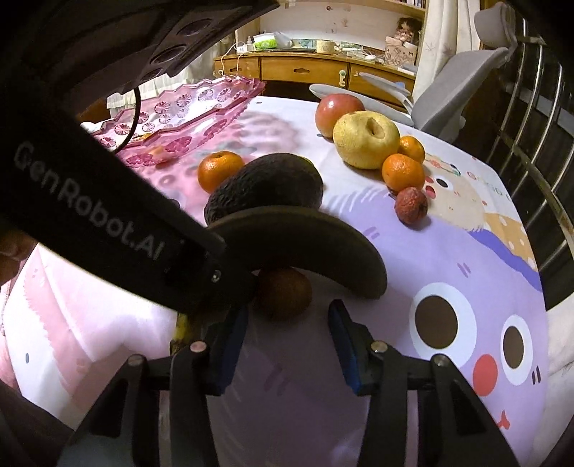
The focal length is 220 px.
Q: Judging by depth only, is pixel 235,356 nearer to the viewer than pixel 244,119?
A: yes
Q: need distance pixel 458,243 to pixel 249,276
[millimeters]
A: 190 mm
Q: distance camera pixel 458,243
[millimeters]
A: 162 mm
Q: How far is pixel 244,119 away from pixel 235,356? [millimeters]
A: 345 mm
